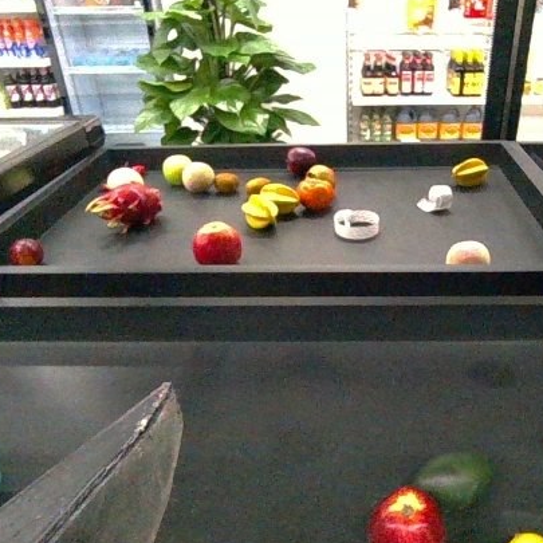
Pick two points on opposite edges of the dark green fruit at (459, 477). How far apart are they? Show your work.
Physical span ≈ 6.3 cm
Opposite edges: (435, 458), (482, 495)
Apparent span = √((482 - 435)² + (495 - 458)²) = 60 px
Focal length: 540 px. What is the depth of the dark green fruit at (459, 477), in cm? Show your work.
Depth = focal length · physical span / apparent span = 540 · 6.3 / 60 = 56.7 cm
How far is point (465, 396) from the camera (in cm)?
74.7
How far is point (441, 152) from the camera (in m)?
1.533
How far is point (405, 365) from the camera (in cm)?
80.7
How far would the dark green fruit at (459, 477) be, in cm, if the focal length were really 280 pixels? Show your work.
Depth = focal length · physical span / apparent span = 280 · 6.3 / 60 = 29.4 cm
